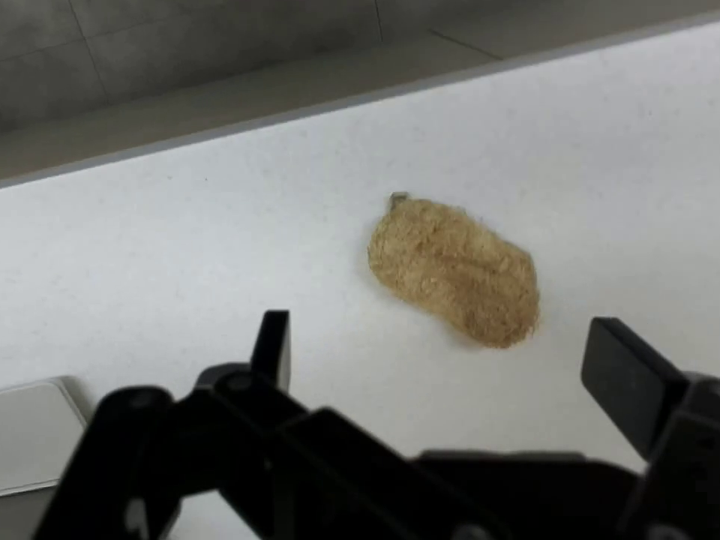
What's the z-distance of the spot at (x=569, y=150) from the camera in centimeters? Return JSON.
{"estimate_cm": 35.0}

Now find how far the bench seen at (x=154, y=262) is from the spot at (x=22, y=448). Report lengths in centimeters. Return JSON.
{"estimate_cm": 20.2}

